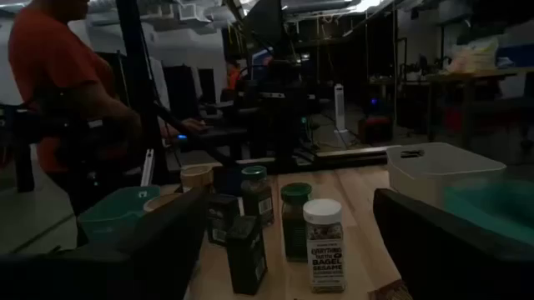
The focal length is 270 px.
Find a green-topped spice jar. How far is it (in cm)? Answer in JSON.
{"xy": [295, 192], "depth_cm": 36.8}
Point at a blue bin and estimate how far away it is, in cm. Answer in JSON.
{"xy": [130, 199], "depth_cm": 59.8}
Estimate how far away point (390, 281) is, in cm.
33.7
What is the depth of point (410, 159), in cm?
63.0
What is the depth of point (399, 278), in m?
0.34
